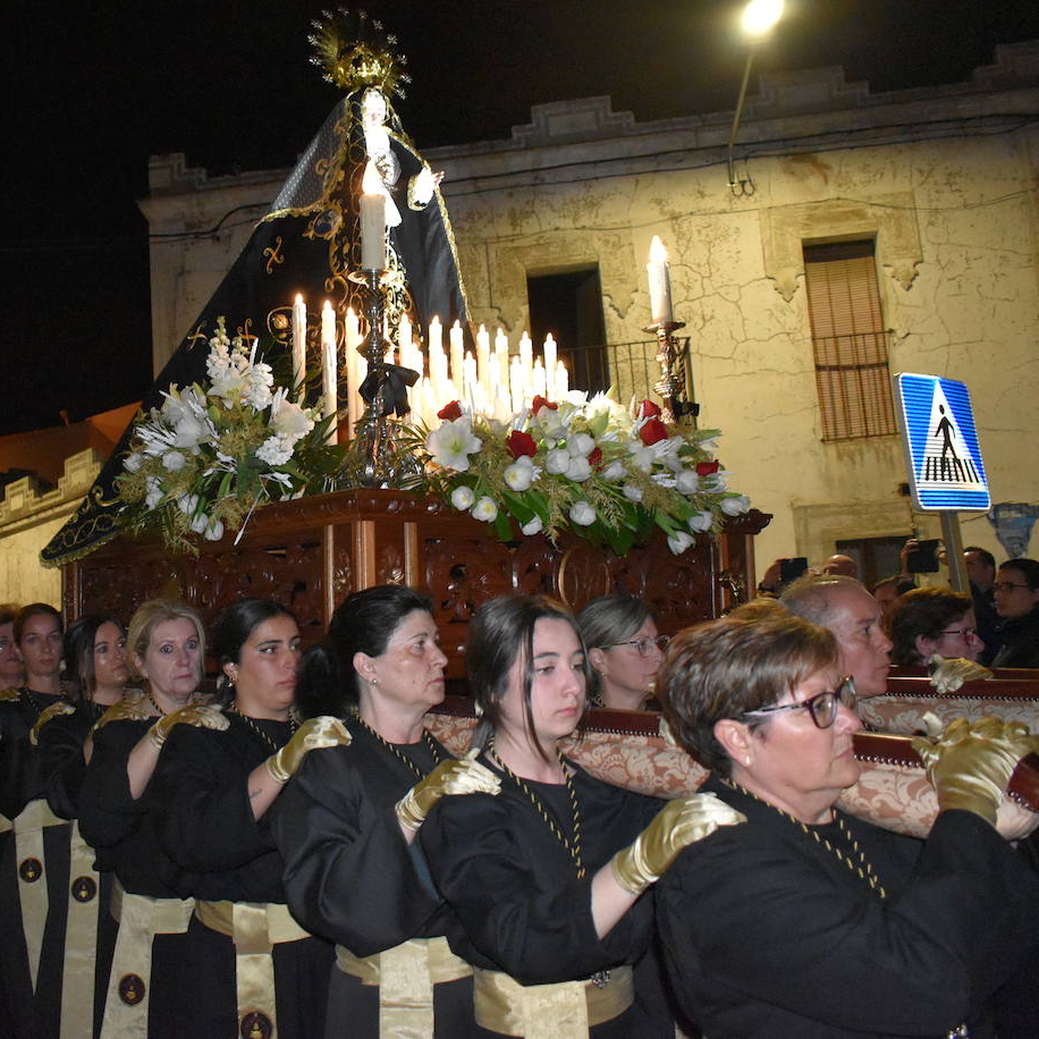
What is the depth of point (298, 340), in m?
4.016
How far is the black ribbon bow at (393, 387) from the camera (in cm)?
324.6
